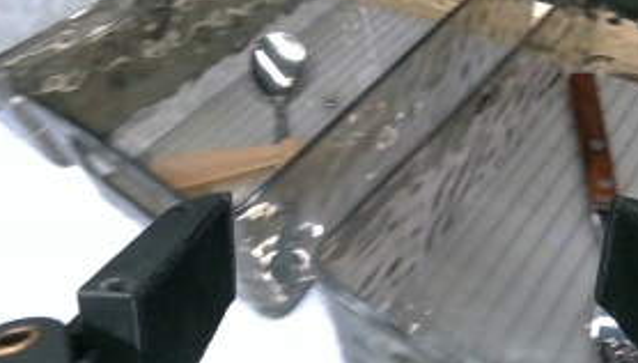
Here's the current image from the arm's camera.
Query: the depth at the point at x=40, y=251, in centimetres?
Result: It's 28 cm away.
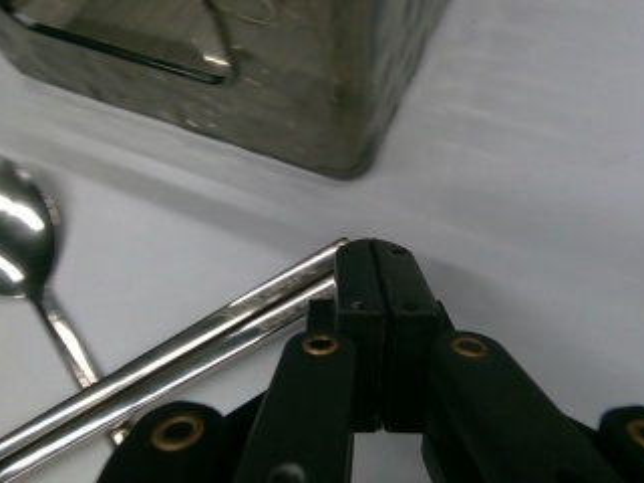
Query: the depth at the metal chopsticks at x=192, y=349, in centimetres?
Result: It's 11 cm away.
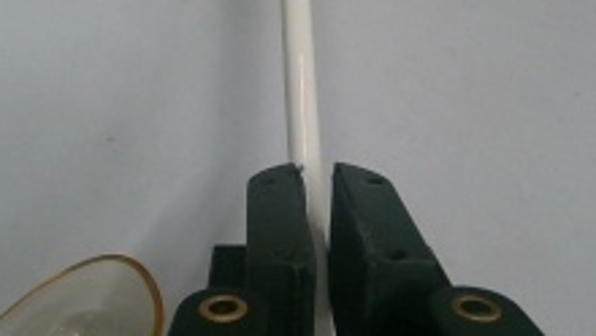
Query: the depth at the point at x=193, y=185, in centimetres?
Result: It's 14 cm away.
